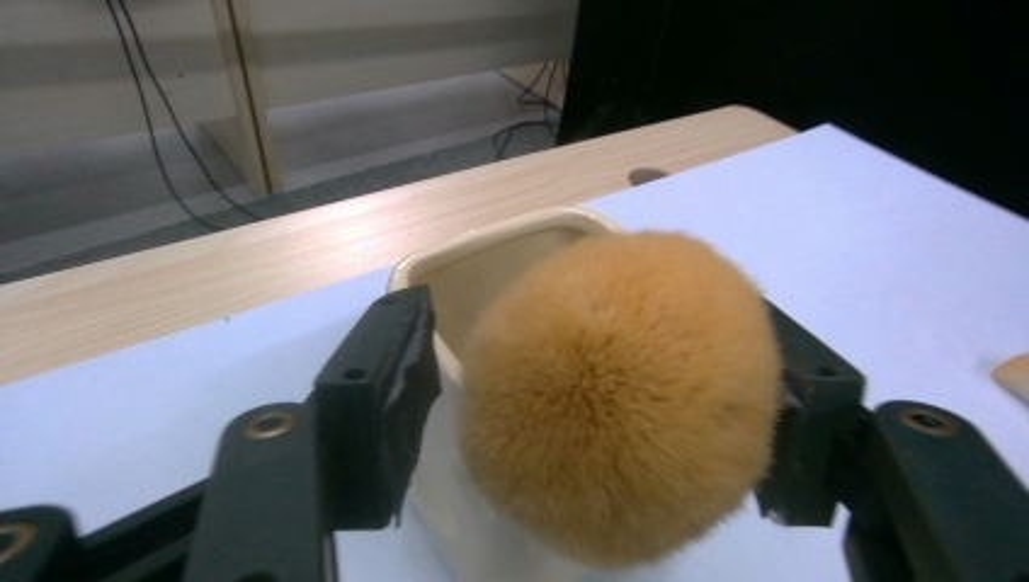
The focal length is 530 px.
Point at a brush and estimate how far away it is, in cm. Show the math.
Pixel: (620, 406)
Opposite edges: (464, 400), (777, 400)
Span in the image = 777 - 464 = 313 px
Real span ≈ 3.3 cm
Depth = focal length × real span / span in the image = 530 × 3.3 / 313 = 5.6 cm
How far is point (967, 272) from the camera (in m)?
0.39
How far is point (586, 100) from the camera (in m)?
1.40
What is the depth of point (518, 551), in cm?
14.7
